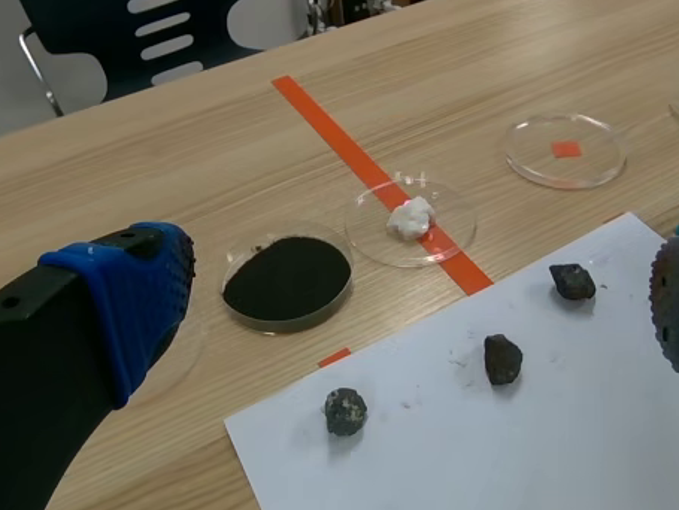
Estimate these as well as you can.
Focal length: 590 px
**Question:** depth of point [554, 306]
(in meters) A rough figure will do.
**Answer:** Approximately 0.35 m.

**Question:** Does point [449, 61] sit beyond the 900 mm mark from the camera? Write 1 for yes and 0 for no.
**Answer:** 0

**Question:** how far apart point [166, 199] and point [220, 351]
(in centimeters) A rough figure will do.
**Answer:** Best guess: 16 cm.

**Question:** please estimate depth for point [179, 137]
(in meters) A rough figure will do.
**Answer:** It's roughly 0.52 m from the lens.

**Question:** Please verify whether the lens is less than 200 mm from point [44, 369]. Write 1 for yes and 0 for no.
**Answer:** 1

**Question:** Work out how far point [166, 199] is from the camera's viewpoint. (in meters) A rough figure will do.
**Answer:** About 0.46 m from the camera.

